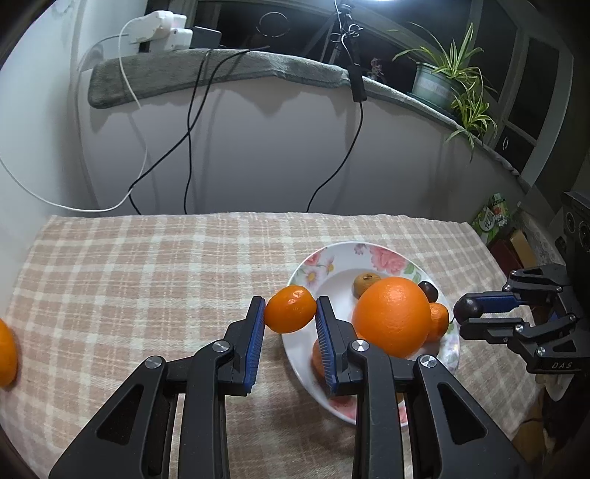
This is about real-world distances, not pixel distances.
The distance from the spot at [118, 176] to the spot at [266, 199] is 0.309 m.
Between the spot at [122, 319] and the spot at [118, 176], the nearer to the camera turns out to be the spot at [122, 319].
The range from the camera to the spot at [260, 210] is 0.472 m.
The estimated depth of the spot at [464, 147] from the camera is 0.431 m.
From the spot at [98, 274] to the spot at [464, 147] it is 0.766 m.
